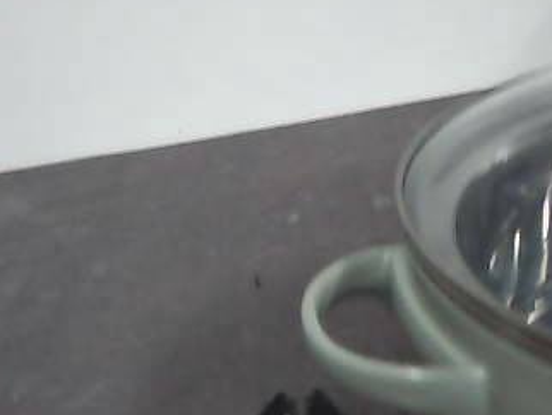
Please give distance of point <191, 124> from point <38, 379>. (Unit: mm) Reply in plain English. About 374 millimetres apart.
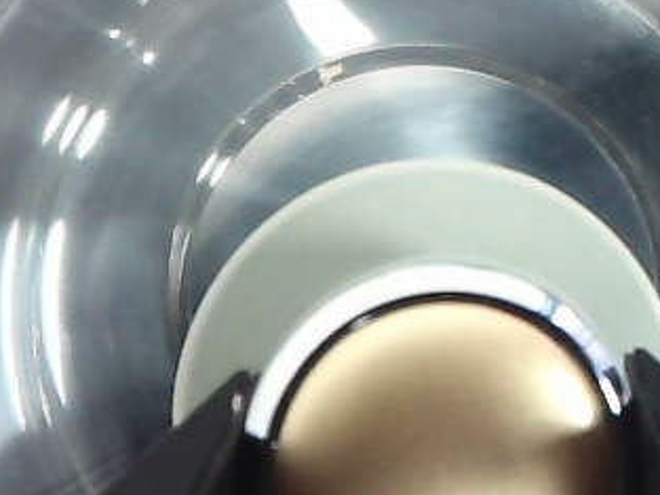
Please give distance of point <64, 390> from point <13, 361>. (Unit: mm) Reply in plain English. About 19 millimetres apart.
